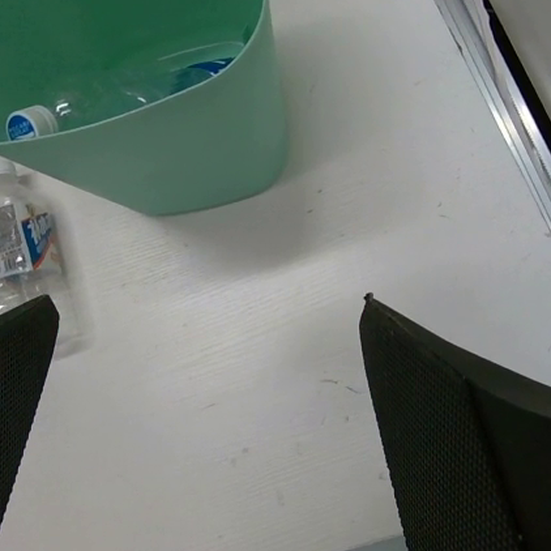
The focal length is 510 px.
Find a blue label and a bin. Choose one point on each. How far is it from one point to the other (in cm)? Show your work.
Blue label: pixel (37, 227), depth ~ 50.9 cm
Bin: pixel (22, 9), depth ~ 38.3 cm
Offset across the image ~ 16.3 cm
Depth offset = 50.9 - 38.3 = 12.6 cm
Total distance = sqrt(offset across the image**2 + depth offset**2) = sqrt(16.3**2 + 12.6**2) = 20.6 cm
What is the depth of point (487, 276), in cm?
45.8
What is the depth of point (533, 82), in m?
0.497
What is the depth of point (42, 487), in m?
0.515
